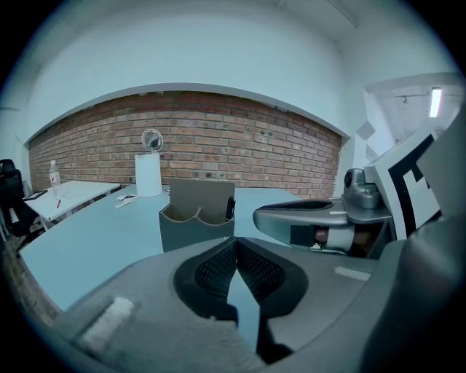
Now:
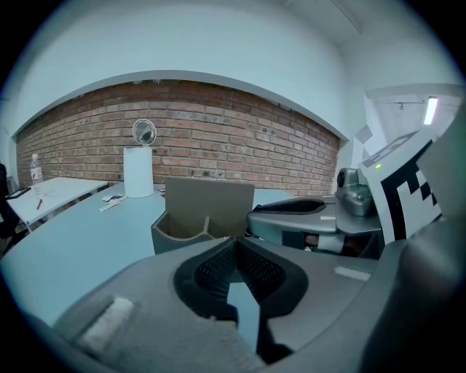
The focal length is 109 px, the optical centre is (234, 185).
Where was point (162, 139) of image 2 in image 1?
[168, 145]
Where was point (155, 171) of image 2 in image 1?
[163, 174]
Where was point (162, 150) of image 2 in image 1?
[168, 155]
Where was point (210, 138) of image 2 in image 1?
[211, 142]
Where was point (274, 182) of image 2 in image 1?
[274, 181]
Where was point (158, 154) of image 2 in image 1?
[165, 158]
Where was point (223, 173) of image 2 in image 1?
[224, 174]
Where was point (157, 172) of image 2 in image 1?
[165, 174]
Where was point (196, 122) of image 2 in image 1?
[198, 128]
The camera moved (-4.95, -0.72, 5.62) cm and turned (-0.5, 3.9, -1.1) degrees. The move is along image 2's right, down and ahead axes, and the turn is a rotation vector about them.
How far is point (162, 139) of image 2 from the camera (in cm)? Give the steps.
Same point in image 1: (168, 145)
Lens distortion: too large to triangulate
Depth by eye: about 55.2 cm
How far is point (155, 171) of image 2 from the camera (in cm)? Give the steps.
Same point in image 1: (163, 174)
Lens distortion: too large to triangulate
Depth by eye: about 58.4 cm
